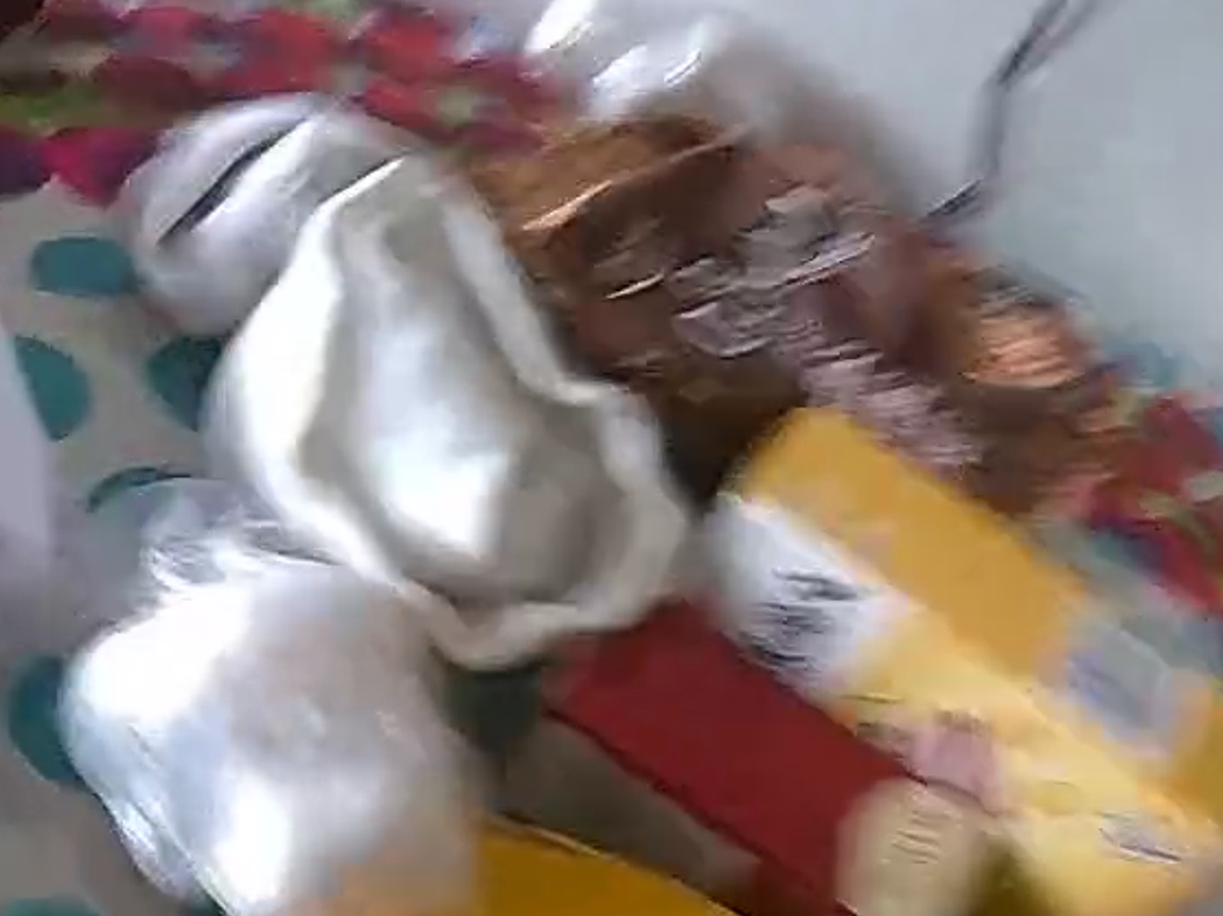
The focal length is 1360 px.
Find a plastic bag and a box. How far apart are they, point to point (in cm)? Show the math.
Plastic bag: pixel (268, 752), depth ~ 13.1 cm
Box: pixel (864, 584), depth ~ 17.7 cm
Gap across the image ~ 7.2 cm
Depth gap = 17.7 - 13.1 = 4.6 cm
Straight-line distance = sqrt(gap across the image**2 + depth gap**2) = sqrt(7.2**2 + 4.6**2) = 8.5 cm
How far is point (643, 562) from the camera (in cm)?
17.9
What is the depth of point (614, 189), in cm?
24.4
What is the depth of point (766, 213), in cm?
25.4
